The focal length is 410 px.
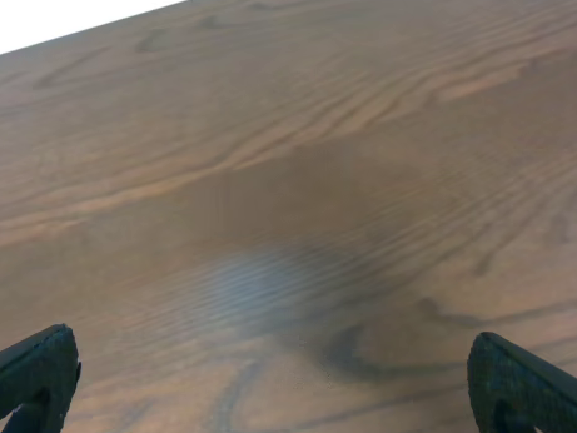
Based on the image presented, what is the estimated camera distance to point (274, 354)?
29.2cm

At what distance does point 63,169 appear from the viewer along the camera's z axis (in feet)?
1.35

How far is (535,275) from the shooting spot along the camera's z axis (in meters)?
0.31

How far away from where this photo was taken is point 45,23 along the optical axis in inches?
21.44

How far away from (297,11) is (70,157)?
346 mm

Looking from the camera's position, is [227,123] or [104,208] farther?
[227,123]

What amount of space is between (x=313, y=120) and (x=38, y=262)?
0.30 meters

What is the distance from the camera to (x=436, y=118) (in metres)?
0.41

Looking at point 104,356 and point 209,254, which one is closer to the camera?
point 104,356

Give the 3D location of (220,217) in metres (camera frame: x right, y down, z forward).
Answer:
(-0.061, 0.001, 0.364)

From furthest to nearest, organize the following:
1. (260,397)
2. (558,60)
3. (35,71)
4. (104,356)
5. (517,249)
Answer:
(35,71) > (558,60) > (517,249) > (104,356) > (260,397)

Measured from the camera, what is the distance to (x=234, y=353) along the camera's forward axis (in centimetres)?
29.5

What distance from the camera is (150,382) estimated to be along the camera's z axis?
0.29m

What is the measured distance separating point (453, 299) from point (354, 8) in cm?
41.1

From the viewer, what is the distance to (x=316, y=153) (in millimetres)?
398

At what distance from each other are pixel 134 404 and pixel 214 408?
0.189 ft

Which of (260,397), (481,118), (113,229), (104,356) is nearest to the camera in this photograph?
(260,397)

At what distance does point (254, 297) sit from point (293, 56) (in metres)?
0.31

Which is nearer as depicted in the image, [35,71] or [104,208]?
[104,208]

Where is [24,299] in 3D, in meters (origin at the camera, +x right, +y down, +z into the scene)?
(-0.223, 0.070, 0.330)

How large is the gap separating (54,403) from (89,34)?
1.996 ft

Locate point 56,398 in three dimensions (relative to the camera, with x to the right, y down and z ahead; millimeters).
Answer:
(-50, 40, 86)

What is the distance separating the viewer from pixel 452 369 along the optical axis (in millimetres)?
279
